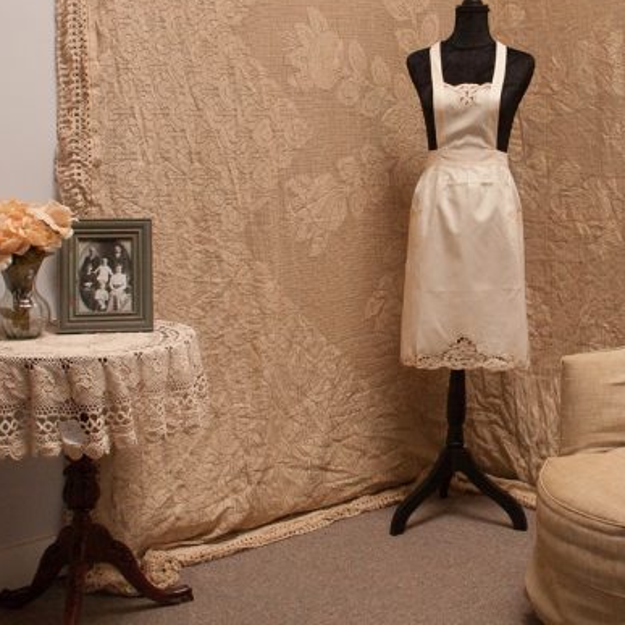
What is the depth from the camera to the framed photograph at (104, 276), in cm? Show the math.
Opposite edges: (104, 218), (104, 332)
Physical size parallel to the image plane ≈ 26.2 cm
Apparent size = 332 − 218 = 114 px
Focal length ≈ 1080 px
Depth = focal length × physical size ÷ apparent size = 1080 × 26.2 ÷ 114 = 248.2 cm
